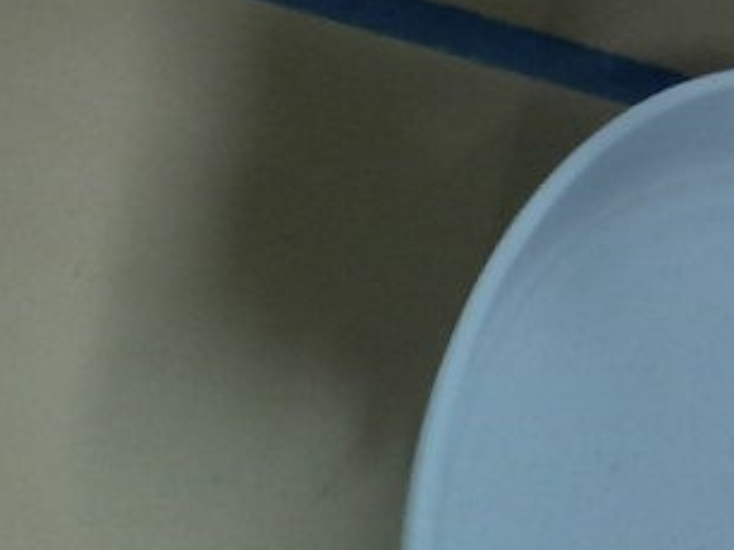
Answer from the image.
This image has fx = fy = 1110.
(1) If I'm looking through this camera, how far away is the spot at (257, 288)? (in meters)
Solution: 0.254 meters
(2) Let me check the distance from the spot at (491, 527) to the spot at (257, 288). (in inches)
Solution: 3.3 inches
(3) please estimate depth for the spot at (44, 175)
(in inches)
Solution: 9.8 inches
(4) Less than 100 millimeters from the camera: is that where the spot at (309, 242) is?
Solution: no
